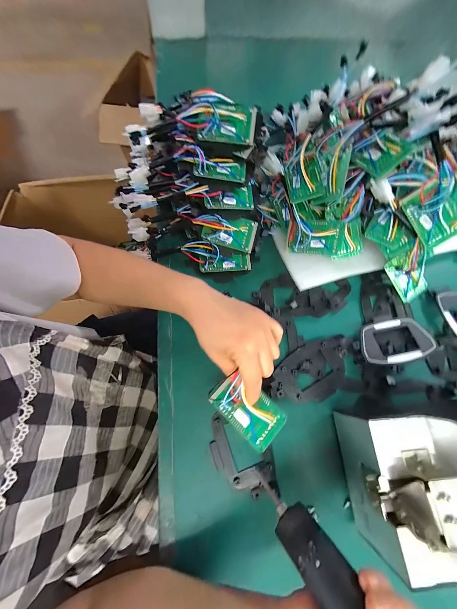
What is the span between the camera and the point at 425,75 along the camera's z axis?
0.256 m

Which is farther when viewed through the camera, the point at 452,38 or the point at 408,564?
the point at 452,38

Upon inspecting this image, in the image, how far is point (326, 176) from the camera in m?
0.328

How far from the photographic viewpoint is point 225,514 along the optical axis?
252 millimetres

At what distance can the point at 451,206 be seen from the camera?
0.983 feet

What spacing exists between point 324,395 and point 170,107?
53.4cm

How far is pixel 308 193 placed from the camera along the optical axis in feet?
1.084

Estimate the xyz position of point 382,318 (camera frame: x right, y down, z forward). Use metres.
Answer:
(0.228, 0.020, 0.324)

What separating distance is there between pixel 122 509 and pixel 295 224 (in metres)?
0.508

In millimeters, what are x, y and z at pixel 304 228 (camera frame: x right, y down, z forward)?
(118, -118, 337)

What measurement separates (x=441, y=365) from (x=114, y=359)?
47.4 centimetres

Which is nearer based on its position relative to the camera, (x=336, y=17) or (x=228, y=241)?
(x=228, y=241)

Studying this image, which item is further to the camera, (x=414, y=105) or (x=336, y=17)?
(x=336, y=17)

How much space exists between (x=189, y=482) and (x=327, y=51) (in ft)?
4.117

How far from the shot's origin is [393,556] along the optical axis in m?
0.200

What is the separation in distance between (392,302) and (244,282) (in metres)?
0.232

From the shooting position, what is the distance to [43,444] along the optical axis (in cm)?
20.3

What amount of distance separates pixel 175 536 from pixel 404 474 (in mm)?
247

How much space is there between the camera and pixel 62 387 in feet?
0.792

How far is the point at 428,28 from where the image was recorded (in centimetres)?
66.0

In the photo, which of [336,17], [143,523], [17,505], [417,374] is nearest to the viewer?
[17,505]

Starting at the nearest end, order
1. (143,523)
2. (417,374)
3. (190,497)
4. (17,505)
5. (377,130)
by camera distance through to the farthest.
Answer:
(17,505) < (190,497) < (377,130) < (417,374) < (143,523)

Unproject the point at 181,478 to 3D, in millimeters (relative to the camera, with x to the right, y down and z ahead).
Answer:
(-56, 208, 260)
